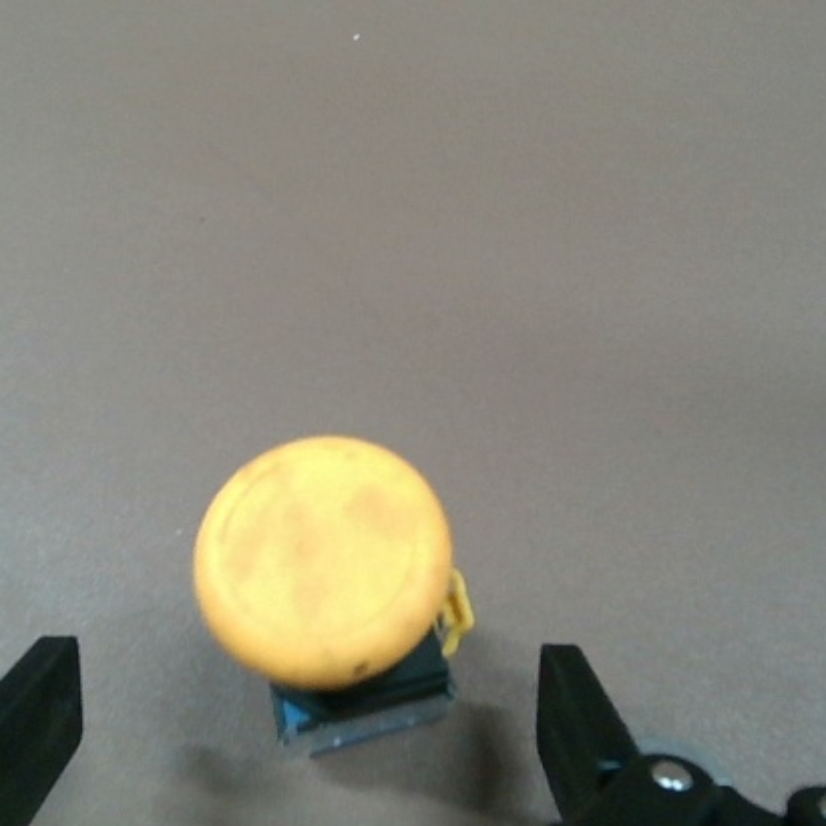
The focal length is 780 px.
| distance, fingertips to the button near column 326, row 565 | 7 centimeters. |
